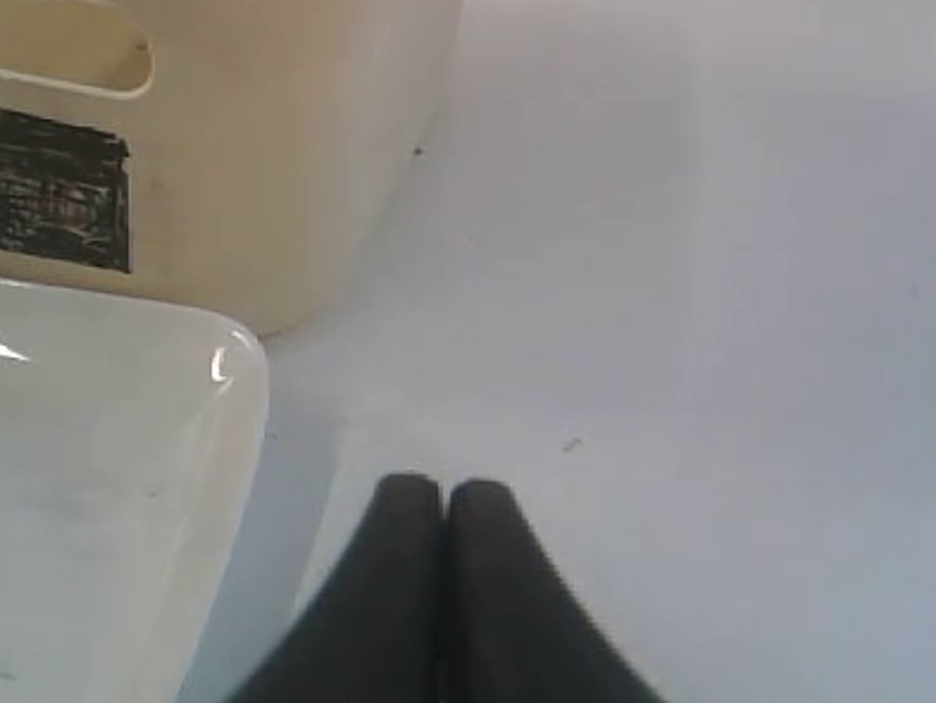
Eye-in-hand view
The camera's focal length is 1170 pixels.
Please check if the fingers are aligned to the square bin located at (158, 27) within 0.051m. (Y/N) N
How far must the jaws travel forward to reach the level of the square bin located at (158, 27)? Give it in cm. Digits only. 20.0
